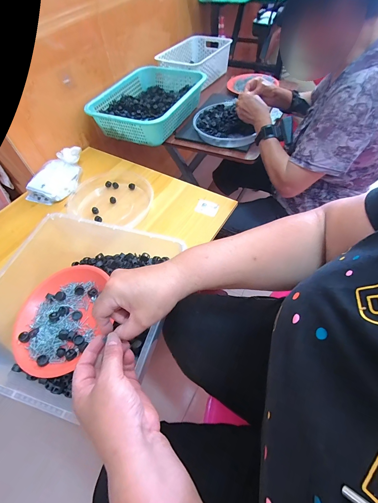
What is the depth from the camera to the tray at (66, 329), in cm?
44.6
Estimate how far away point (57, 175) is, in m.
0.762
